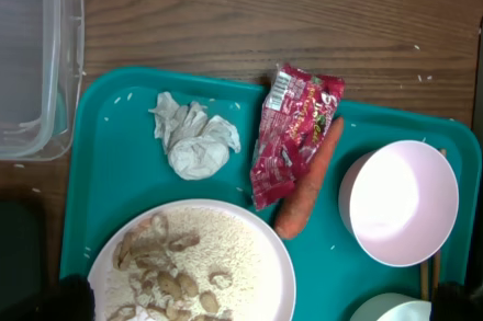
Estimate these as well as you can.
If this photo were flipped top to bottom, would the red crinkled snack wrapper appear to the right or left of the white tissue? Right.
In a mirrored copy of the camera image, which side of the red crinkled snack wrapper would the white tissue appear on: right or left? Right.
